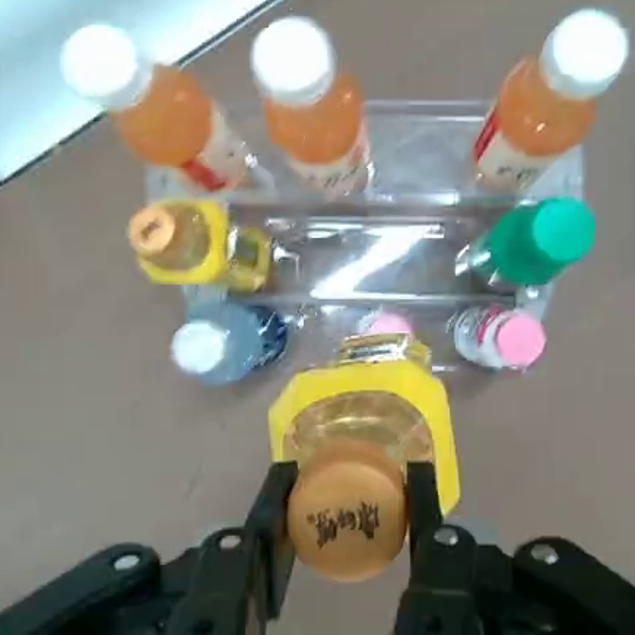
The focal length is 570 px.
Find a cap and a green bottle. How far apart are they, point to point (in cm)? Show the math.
Cap: at (292, 59), depth: about 27.9 cm
Green bottle: at (536, 240), depth: about 36.3 cm
Gap across the image: about 16.5 cm
Depth gap = 36.3 - 27.9 = 8.4 cm
Distance = sqrt(gap across the image^2 + depth gap^2) = sqrt(16.5^2 + 8.4^2) = 18.5 cm
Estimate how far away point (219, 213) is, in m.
0.40
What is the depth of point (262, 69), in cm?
28.0
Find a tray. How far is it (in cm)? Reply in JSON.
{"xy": [377, 248], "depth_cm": 59.3}
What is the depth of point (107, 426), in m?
0.65
